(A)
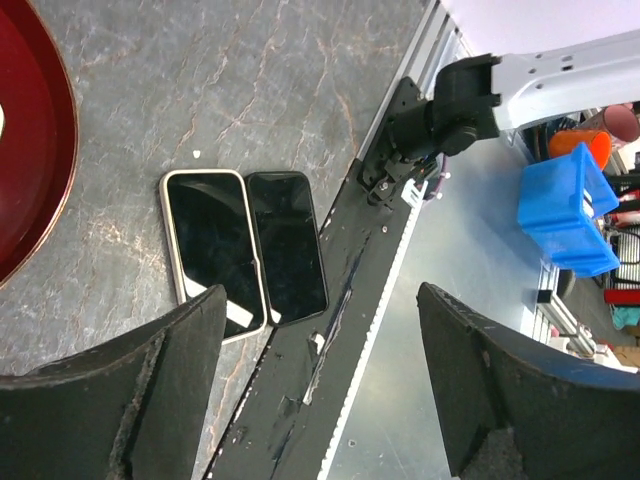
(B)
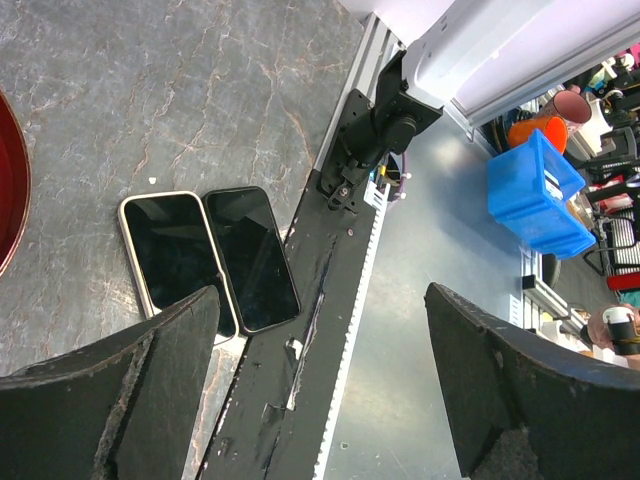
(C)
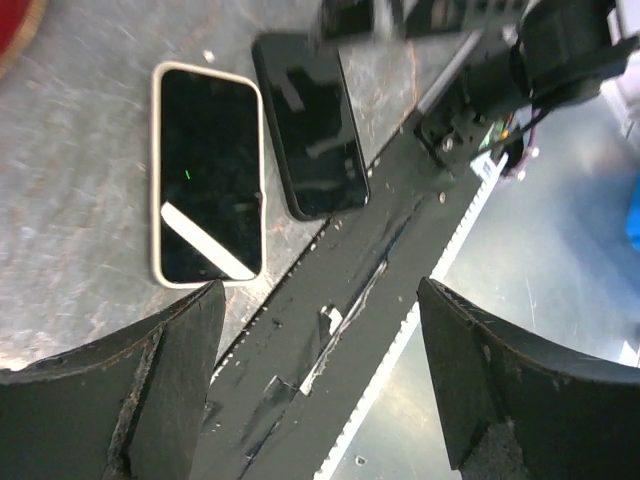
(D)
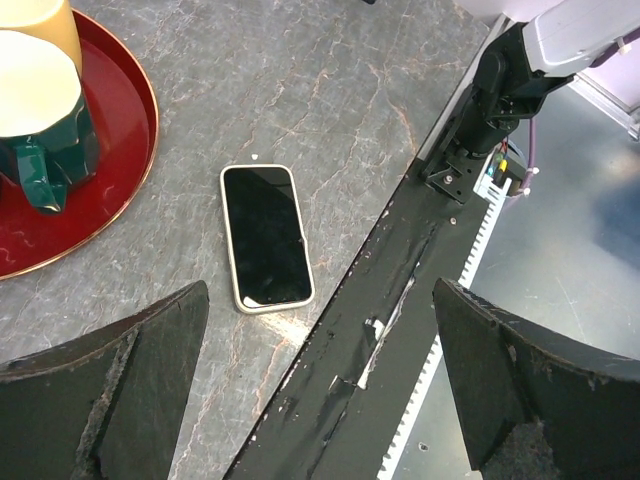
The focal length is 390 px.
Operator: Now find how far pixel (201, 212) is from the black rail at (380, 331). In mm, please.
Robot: Roughly 213 millimeters in a straight line.
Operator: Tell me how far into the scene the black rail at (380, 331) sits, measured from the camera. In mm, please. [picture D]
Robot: That's 394 millimeters.
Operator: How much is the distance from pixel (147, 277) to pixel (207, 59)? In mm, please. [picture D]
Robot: Best guess: 263 millimeters.
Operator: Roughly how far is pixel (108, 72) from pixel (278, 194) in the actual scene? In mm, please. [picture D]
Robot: It comes to 215 millimeters.
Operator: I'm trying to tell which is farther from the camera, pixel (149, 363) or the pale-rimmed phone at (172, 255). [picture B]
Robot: It would be the pale-rimmed phone at (172, 255).
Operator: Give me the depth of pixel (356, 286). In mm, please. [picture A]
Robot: Pixel (356, 286) sits about 451 millimeters away.
